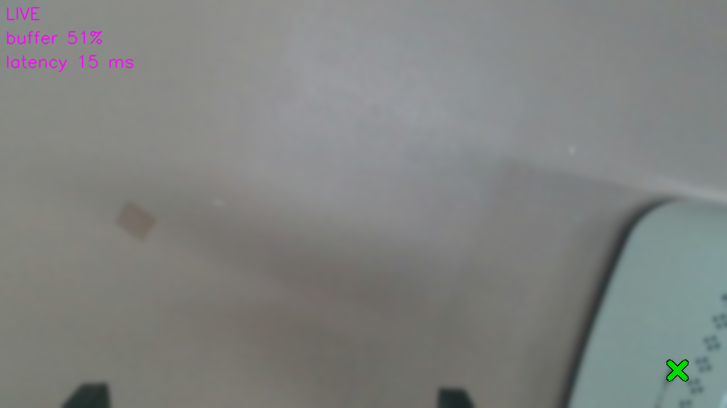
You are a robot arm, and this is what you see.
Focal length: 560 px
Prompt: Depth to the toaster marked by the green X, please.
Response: 13.1 in

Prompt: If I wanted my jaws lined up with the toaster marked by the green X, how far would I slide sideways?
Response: 9.1 in right

